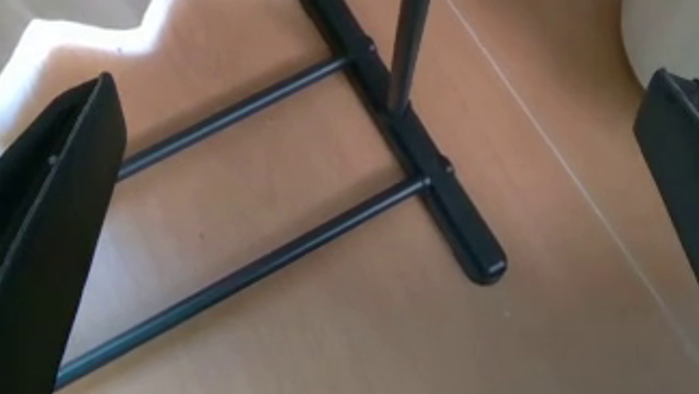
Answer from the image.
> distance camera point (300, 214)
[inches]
About 30.2 inches from the camera.
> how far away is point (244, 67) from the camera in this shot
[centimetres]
Point (244, 67) sits about 82.4 centimetres away.
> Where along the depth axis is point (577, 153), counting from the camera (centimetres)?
Approximately 78.7 centimetres.
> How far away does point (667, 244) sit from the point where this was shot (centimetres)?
Around 75.5 centimetres.
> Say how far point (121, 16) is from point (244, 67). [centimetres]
Close to 15.1 centimetres.
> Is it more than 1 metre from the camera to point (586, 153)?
no
